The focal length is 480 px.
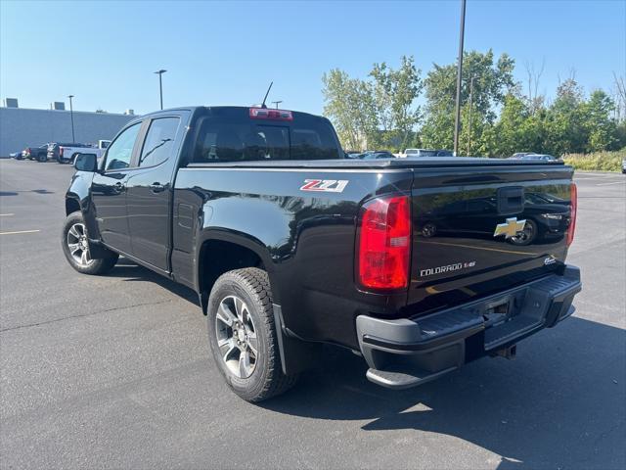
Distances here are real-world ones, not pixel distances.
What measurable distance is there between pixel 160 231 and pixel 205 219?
0.96 meters

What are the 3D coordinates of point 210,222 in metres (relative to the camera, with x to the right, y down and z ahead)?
(-0.73, -0.09, 3.45)

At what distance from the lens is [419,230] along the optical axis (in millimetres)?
2443

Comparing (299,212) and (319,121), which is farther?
(319,121)

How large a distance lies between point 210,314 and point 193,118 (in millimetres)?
1670

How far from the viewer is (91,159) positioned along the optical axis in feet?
17.9

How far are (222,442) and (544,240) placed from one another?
246 centimetres

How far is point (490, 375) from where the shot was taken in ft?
12.3

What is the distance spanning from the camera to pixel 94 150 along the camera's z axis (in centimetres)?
3606

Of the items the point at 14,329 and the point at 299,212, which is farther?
the point at 14,329

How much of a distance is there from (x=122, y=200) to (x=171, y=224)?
3.68 feet

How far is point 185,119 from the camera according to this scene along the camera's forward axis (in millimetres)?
4148

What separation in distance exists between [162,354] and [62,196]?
1486cm

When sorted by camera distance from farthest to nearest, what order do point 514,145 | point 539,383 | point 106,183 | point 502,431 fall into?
point 514,145
point 106,183
point 539,383
point 502,431

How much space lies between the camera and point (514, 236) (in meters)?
3.03

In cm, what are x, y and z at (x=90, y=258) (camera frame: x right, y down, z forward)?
(-286, 31, 622)

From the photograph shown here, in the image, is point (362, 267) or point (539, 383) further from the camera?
point (539, 383)

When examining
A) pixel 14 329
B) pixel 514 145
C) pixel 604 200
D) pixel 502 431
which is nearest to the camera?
pixel 502 431

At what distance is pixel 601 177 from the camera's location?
34719 mm

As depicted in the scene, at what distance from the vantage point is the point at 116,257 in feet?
20.5

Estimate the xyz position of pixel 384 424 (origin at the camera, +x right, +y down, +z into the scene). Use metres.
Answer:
(0.46, 1.20, 3.07)

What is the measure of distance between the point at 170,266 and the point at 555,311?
10.0ft

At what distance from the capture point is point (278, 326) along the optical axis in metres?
2.95
